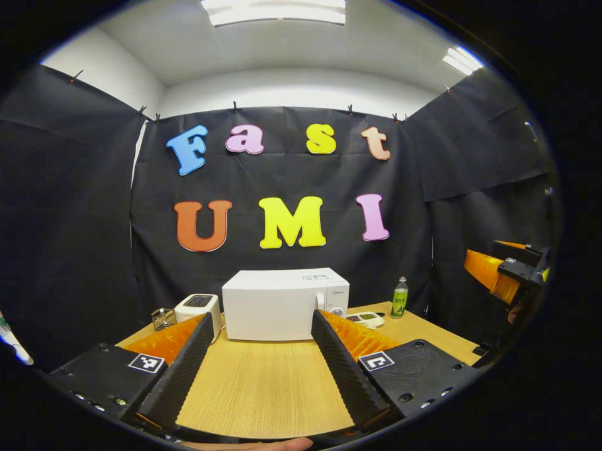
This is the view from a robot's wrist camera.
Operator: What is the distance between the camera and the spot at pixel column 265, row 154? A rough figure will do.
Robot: around 105 centimeters
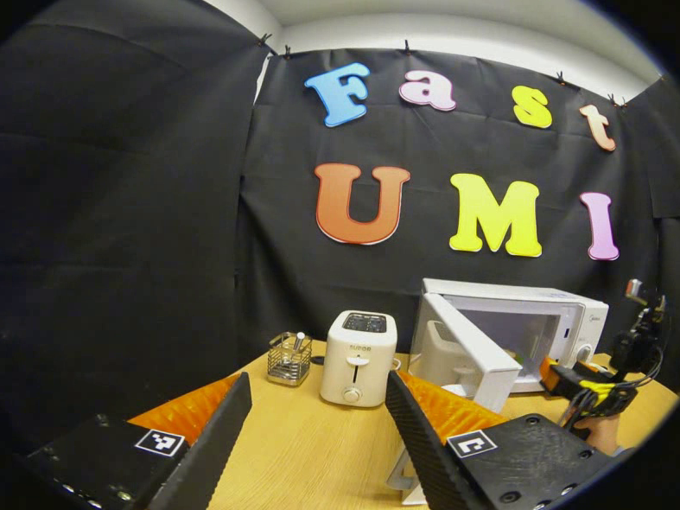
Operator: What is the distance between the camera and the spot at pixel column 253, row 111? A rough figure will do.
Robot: around 86 centimeters
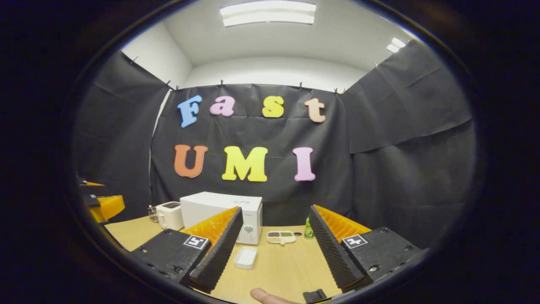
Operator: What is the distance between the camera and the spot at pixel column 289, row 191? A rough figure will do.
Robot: around 99 centimeters
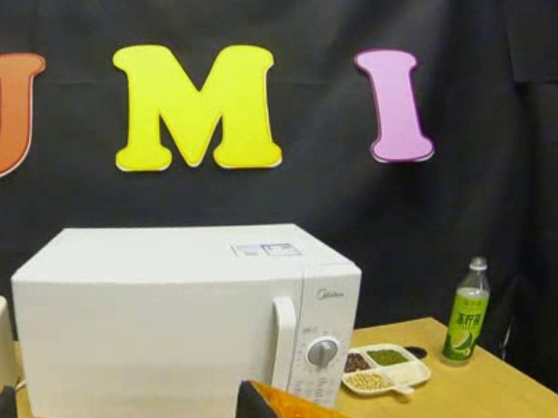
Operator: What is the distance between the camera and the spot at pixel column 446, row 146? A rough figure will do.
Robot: around 101 centimeters
